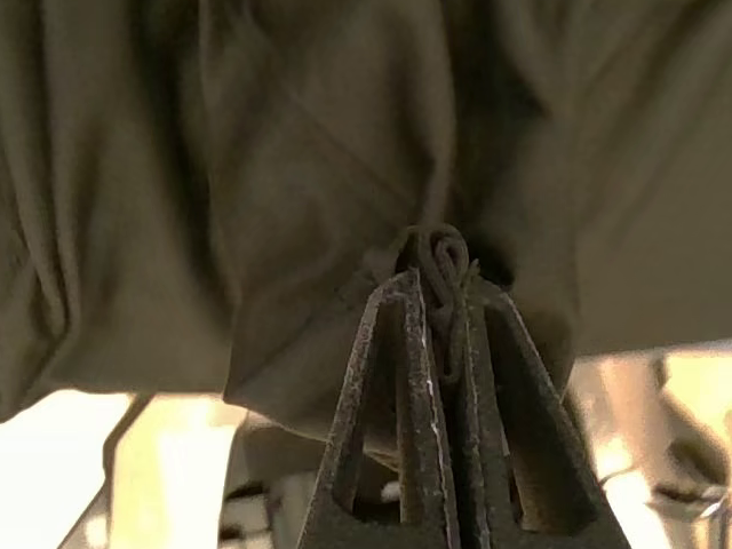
Please report the distance between the lens and the point at (x=193, y=112). In cm, please. Round it. Somewhere near 18 centimeters.
Range to the point at (x=686, y=219) in cm? Round it. About 21 centimeters.
How far is the point at (x=149, y=337) from me, looking through this camera in cm? Round it. About 20 centimeters.
So is the point at (x=683, y=273) further from the camera than 10 centimeters, would you say? (Y/N) Y
Could you figure out which of the point at (x=721, y=224) and the point at (x=10, y=474) is farther away? The point at (x=10, y=474) is farther.
